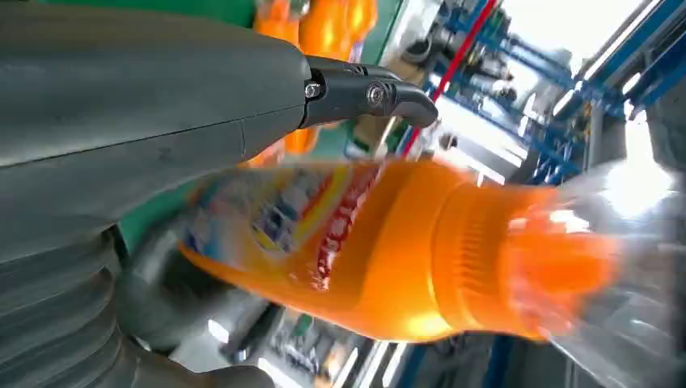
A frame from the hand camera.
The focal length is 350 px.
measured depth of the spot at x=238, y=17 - 36.9cm
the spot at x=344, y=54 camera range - 53.5cm
